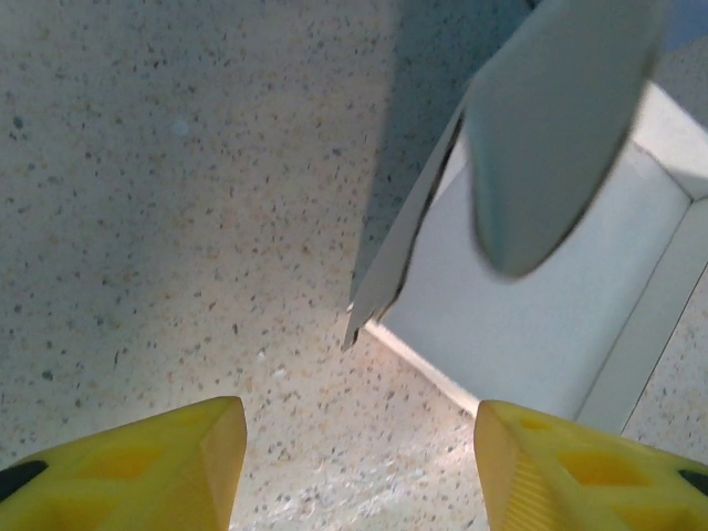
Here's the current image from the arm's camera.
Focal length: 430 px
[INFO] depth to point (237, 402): 3.5 inches
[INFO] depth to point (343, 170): 8.3 inches
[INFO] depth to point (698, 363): 9.9 inches
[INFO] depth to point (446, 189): 8.9 inches
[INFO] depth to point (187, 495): 2.6 inches
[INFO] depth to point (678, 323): 10.0 inches
